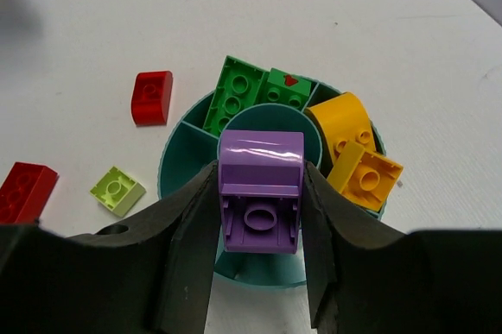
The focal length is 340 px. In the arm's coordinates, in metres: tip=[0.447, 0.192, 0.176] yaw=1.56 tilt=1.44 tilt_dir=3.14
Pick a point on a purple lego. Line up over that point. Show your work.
Purple lego: at (260, 161)
Where the gripper would land: (262, 169)
Error right in the picture ≈ 0.000 m
Error up in the picture ≈ -0.006 m (measured parallel to the ground, though from here the point appears above the landing spot)
Picture right, in the arm's axes = (cos(yaw), sin(yaw)) = (cos(1.56), sin(1.56)) = (0.011, 1.000)
Picture up, in the arm's axes = (-sin(yaw), cos(yaw)) = (-1.000, 0.011)
Move = error right × picture right + error up × picture up = 0.000 × (0.011, 1.000) + (-0.006) × (-1.000, 0.011) = (0.006, 0.000) m
Goal = tip + move = (0.447, 0.192) + (0.006, 0.000) = (0.453, 0.192) m
Distance to move = √(0.006² + 0.000²) = 0.006 m
Lined up already (within 0.02 m)? 0.006 < 0.02, so yes
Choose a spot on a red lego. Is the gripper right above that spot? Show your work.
Red lego: at (150, 100)
Where the gripper would land: (262, 169)
Error right in the picture ≈ -0.126 m
Error up in the picture ≈ 0.141 m
Picture right, in the arm's axes = (cos(yaw), sin(yaw)) = (cos(1.56), sin(1.56)) = (0.011, 1.000)
Picture up, in the arm's axes = (-sin(yaw), cos(yaw)) = (-1.000, 0.011)
Move = error right × picture right + error up × picture up = -0.126 × (0.011, 1.000) + 0.141 × (-1.000, 0.011) = (-0.142, -0.124) m
Goal = tip + move = (0.447, 0.192) + (-0.142, -0.124) = (0.305, 0.068) m
Distance to move = √((-0.142)² + (-0.124)²) = 0.189 m
Lined up (within 0.02 m)? 0.189 ≥ 0.02, so no
